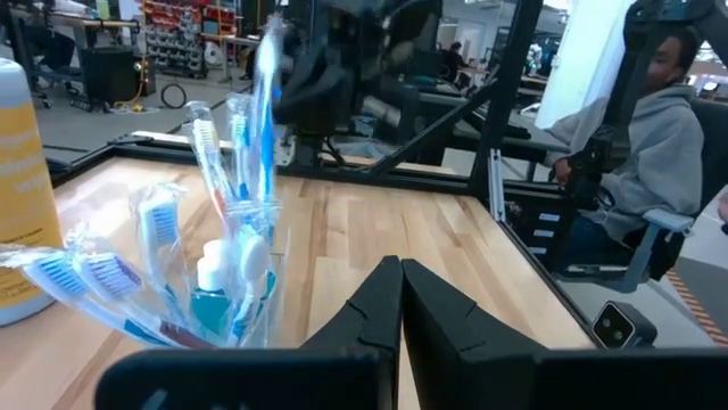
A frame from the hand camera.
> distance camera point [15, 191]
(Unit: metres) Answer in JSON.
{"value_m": 0.301}
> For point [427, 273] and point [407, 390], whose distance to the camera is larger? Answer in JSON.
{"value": "point [407, 390]"}
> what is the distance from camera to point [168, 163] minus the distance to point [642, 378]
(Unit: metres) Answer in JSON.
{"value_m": 0.709}
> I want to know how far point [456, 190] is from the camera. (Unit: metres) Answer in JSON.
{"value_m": 0.795}
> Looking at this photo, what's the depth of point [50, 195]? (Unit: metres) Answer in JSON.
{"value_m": 0.339}
